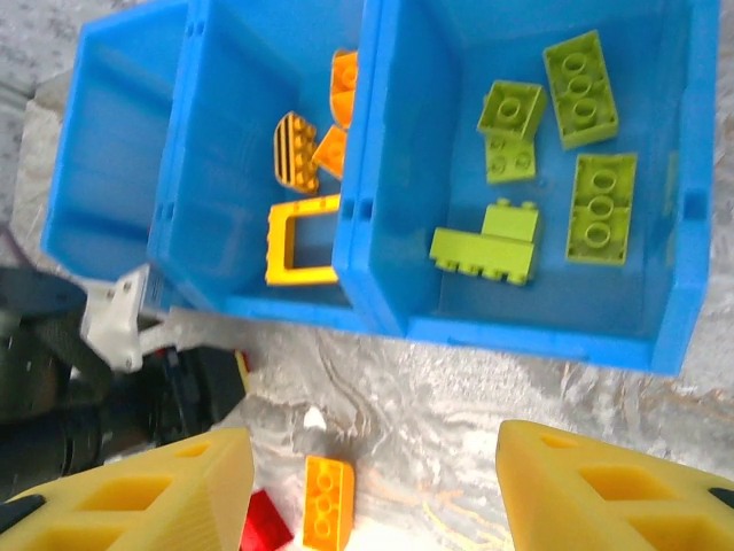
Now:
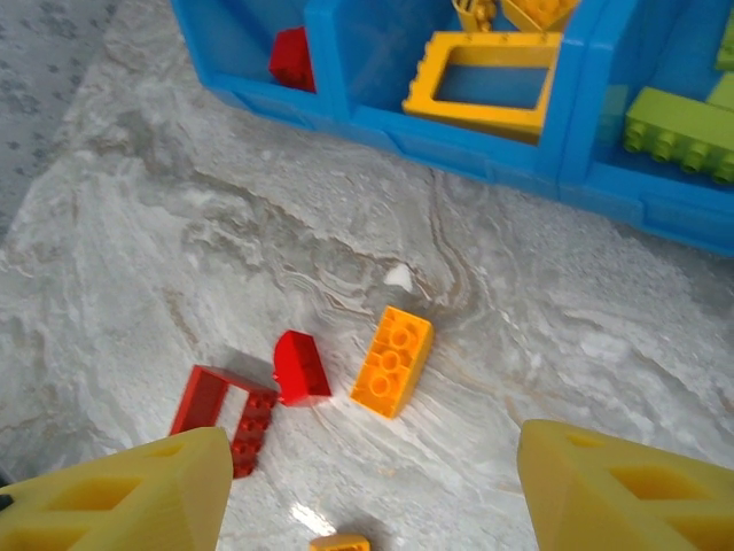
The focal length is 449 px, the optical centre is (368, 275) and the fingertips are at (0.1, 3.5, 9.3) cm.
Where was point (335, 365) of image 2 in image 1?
[289, 509]
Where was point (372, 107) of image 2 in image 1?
[237, 295]
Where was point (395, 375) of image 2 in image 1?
[331, 514]
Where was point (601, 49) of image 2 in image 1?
[359, 270]
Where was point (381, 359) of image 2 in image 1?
[317, 504]
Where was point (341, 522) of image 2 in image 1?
out of view
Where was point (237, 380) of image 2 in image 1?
out of view
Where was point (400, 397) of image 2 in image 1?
[340, 533]
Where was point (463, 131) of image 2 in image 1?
[310, 307]
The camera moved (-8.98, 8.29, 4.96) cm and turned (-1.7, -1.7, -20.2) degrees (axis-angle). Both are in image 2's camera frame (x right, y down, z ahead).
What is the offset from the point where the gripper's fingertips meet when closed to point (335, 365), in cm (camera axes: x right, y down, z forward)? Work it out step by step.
Same point in image 1: (289, 509)
Lens distortion: small
Corrected for the turn = (289, 509) rotated by (1.7, 1.7, 20.2) degrees = (231, 453)
Disparity in x = 231 - 335 = -104 px
Pixels from centre = 231 - 368 = -137 px
Depth = (focal length · move right - pixels from centre · move ahead) / disparity = (449 · (-8.98) - (-137) · 4.96) / (-104) = (-4032.02 - (-679.52)) / (-104) = -3352.5 / (-104) = 32.2 cm
Right of the camera = (x - centre x) · depth / focal length = (335 - 368) · 32.2 / 449 = -2.4 cm
Down from the camera = (y - centre y) · depth / focal length = (365 - 275) · 32.2 / 449 = 6.5 cm
From the fingertips = (right, down, depth) - fingertips = (-2.4, 6.5, 32.2) - (0.1, 3.5, 9.3) = (-2.5, 3.0, 22.9) cm
If I closed now, would that point be between the fingertips? no
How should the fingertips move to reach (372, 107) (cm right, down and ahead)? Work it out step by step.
Same point in image 1: (237, 295)
Lens distortion: small
Corrected for the turn = (237, 295) rotated by (1.7, 1.7, 20.2) degrees = (254, 238)
Disparity in y = 238 - 107 = 131 px
Pixels from centre = 238 - 275 = -37 px
Depth = (focal length · move down - pixels from centre · move ahead) / disparity = (449 · 8.29 - (-37) · 4.96) / 131 = (3722.21 - (-183.52)) / 131 = 3905.73 / 131 = 29.8 cm
Right of the camera = (x - centre x) · depth / focal length = (372 - 368) · 29.8 / 449 = 0.3 cm
Down from the camera = (y - centre y) · depth / focal length = (107 - 275) · 29.8 / 449 = -11.2 cm
From the fingertips = (right, down, depth) - fingertips = (0.3, -11.2, 29.8) - (0.1, 3.5, 9.3) = (0.2, -14.7, 20.5) cm
If I closed now, would that point be between the fingertips? no
